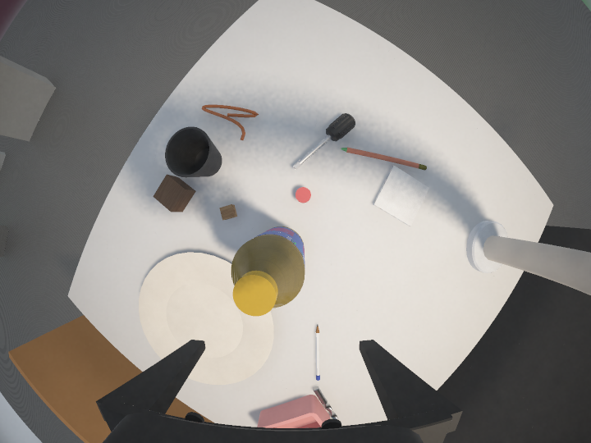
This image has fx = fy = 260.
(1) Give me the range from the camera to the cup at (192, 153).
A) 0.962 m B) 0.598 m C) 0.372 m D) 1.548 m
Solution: C
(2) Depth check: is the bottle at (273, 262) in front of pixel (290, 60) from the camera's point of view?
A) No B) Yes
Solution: B
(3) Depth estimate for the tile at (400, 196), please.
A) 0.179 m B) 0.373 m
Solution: B
